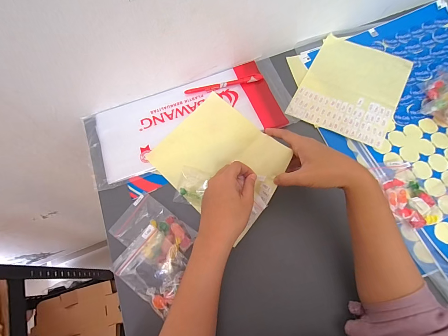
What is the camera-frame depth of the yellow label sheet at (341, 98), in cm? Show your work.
Edge pixels: (305, 72), (397, 106)
Actual size across the line of sight ≈ 17.6 cm
Apparent size = √((397 - 305)² + (106 - 72)²) = 98 px
Focal length ≈ 260 px
Depth = focal length × actual size / apparent size = 260 × 17.6 / 98 = 46.7 cm
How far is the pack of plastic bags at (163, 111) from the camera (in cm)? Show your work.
Edge pixels: (91, 162), (290, 96)
Actual size across the line of sight ≈ 36.8 cm
Apparent size = √((290 - 91)² + (162 - 96)²) = 210 px
Depth = focal length × actual size / apparent size = 260 × 36.8 / 210 = 45.6 cm
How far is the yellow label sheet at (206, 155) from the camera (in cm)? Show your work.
Edge pixels: (181, 122), (269, 203)
Actual size across the line of sight ≈ 18.3 cm
Apparent size = √((269 - 181)² + (203 - 122)²) = 120 px
Depth = focal length × actual size / apparent size = 260 × 18.3 / 120 = 39.6 cm
